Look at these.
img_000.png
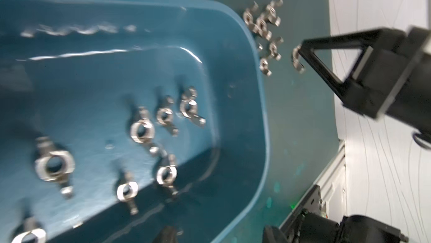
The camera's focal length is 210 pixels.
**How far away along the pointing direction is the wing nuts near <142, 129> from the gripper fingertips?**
Roughly 9.4 cm.

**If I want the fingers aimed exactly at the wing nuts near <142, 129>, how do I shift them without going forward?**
6.8 cm to the left and 0.2 cm up.

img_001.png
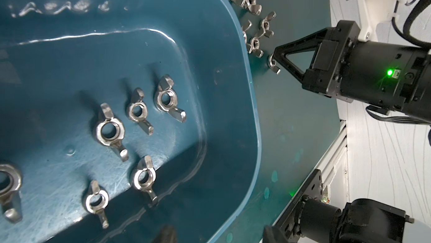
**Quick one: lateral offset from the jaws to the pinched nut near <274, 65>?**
7.6 cm to the right.

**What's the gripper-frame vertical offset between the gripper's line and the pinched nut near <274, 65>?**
1.9 cm up.

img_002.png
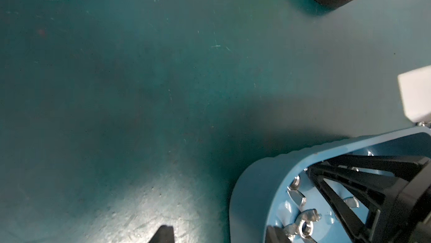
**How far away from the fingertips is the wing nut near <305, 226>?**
Roughly 14.5 cm.

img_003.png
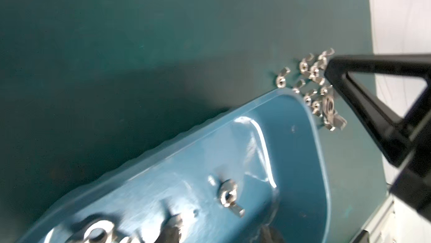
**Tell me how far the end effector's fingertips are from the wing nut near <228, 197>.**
Roughly 12.4 cm.

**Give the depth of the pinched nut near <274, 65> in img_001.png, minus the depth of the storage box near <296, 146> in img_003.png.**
7.4 cm.

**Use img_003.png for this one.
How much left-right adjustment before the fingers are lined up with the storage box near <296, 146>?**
8.1 cm to the right.

